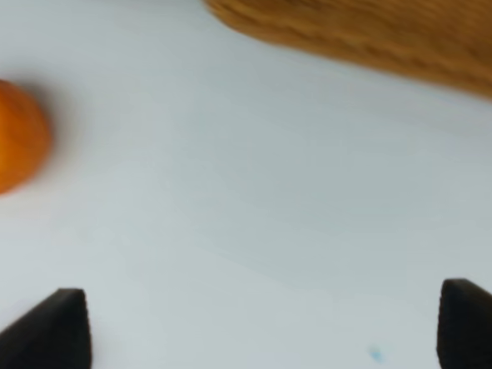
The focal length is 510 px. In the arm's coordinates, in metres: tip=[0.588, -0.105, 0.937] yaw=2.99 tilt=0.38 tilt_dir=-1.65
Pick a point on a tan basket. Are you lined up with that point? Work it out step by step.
Tan basket: at (444, 31)
Going straight down, the gripper lands at: (251, 224)
Offset right in the image ≈ 0.107 m
Offset up in the image ≈ 0.111 m
Image right, in the arm's axes = (cos(yaw), sin(yaw)) = (cos(2.99), sin(2.99)) = (-0.989, 0.151)
Image up, in the arm's axes = (-sin(yaw), cos(yaw)) = (-0.151, -0.989)
Move = offset right × image right + offset up × image up = 0.107 × (-0.989, 0.151) + 0.111 × (-0.151, -0.989) = (-0.123, -0.094) m
New position = tip + move = (0.588, -0.105) + (-0.123, -0.094) = (0.465, -0.199) m
Length of the move = √((-0.123)² + (-0.094)²) = 0.155 m
Lined up (within 0.02 m)? 0.155 ≥ 0.02, so no
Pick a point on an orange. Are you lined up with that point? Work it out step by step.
Orange: at (17, 141)
Going straight down, the gripper lands at: (251, 224)
Offset right in the image ≈ -0.130 m
Offset up in the image ≈ 0.048 m
Image right, in the arm's axes = (cos(yaw), sin(yaw)) = (cos(2.99), sin(2.99)) = (-0.989, 0.151)
Image up, in the arm's axes = (-sin(yaw), cos(yaw)) = (-0.151, -0.989)
Move = offset right × image right + offset up × image up = -0.130 × (-0.989, 0.151) + 0.048 × (-0.151, -0.989) = (0.121, -0.067) m
New position = tip + move = (0.588, -0.105) + (0.121, -0.067) = (0.709, -0.172) m
Length of the move = √(0.121² + (-0.067)²) = 0.138 m
Lined up (within 0.02 m)? 0.138 ≥ 0.02, so no
